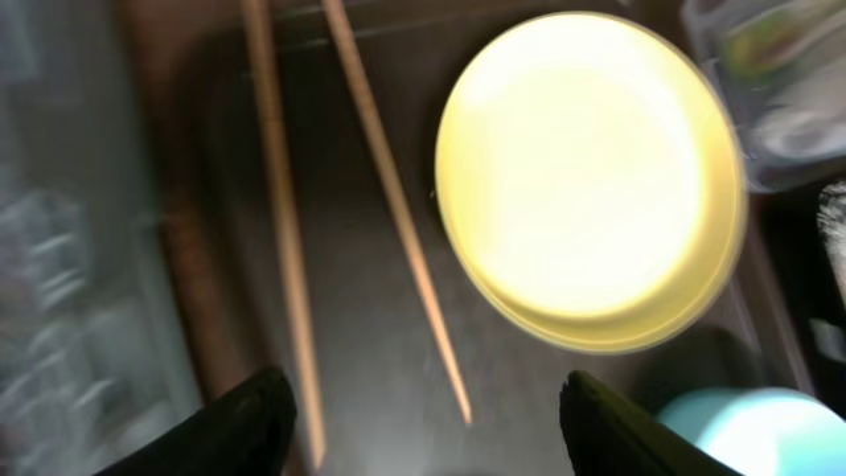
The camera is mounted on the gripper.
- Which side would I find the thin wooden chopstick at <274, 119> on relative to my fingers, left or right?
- Confirmed: left.
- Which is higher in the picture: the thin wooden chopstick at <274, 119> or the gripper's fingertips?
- The thin wooden chopstick at <274, 119> is higher in the picture.
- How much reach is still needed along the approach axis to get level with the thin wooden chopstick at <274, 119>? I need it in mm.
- Still 152 mm.
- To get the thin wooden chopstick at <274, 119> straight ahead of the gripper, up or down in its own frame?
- Shift up.
